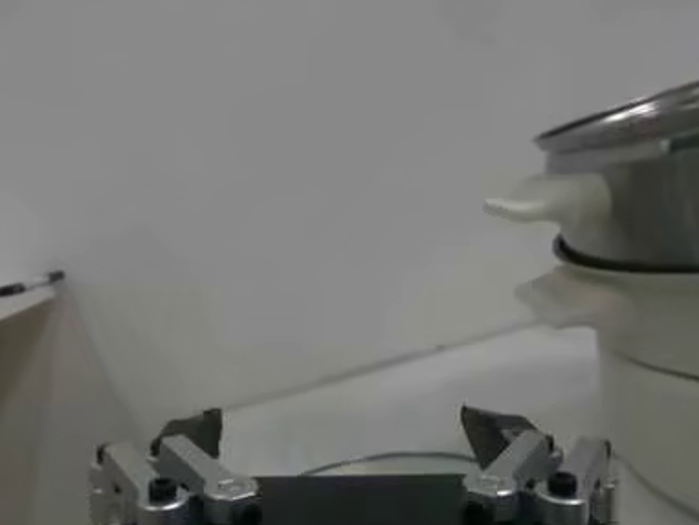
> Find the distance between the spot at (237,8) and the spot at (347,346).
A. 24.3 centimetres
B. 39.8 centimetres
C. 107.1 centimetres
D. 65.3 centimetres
B
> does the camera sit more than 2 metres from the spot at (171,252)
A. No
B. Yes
A
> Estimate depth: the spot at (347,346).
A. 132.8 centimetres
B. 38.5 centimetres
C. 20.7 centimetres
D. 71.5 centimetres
D
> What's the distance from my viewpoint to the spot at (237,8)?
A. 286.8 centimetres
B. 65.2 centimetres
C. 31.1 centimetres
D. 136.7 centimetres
B
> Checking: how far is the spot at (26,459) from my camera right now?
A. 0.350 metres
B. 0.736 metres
B
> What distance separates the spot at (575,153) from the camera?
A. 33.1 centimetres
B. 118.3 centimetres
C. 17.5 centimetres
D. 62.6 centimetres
A
